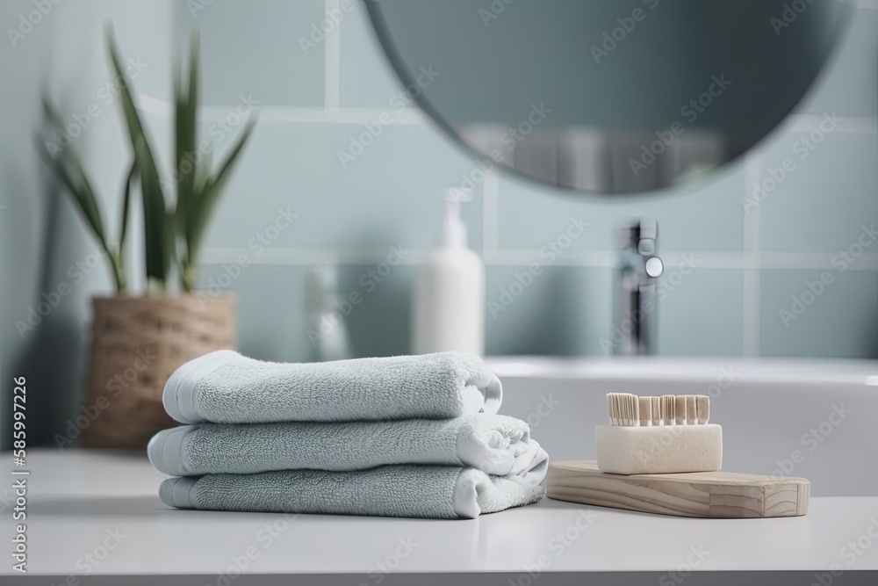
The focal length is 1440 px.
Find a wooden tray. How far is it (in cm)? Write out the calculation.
Position in the image: (680, 491)
Opposite edges: (546, 481), (807, 499)
Size in the image = sqrt((807 - 546)^2 + (499 - 481)^2) = 262 px
Actual size: about 17.7 cm
Depth = focal length * actual size / size in the image = 1440 * 17.7 / 262 = 97.3 cm
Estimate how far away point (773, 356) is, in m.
1.580
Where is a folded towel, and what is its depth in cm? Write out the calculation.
Position in the image: (350, 444)
Opposite edges: (150, 448), (536, 444)
Size in the image = sqrt((536 - 150)^2 + (448 - 444)^2) = 386 px
Actual size: about 26.0 cm
Depth = focal length * actual size / size in the image = 1440 * 26.0 / 386 = 97.0 cm
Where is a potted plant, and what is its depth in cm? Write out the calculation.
Position in the image: (170, 259)
Opposite edges: (139, 445), (191, 38)
Size in the image = sqrt((191 - 139)^2 + (445 - 38)^2) = 410 px
Actual size: about 38.9 cm
Depth = focal length * actual size / size in the image = 1440 * 38.9 / 410 = 136.6 cm
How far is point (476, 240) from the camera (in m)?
1.570
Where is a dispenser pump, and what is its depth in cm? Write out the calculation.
Position in the image: (453, 220)
Opposite edges: (451, 247), (456, 189)
Size in the image = sqrt((456 - 451)^2 + (247 - 189)^2) = 58 px
Actual size: about 6.0 cm
Depth = focal length * actual size / size in the image = 1440 * 6.0 / 58 = 149.0 cm
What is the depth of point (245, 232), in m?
1.570
